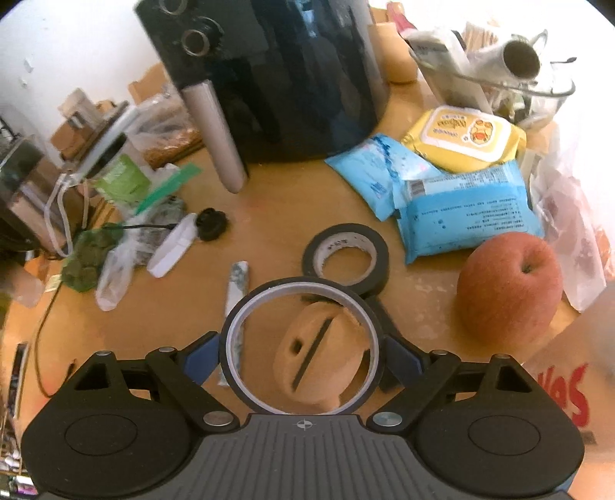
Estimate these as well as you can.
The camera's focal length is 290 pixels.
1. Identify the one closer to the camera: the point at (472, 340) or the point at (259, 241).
point at (472, 340)
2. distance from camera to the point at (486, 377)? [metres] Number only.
0.068
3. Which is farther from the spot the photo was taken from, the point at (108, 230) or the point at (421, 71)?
point at (108, 230)
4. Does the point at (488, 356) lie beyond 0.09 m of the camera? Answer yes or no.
Yes
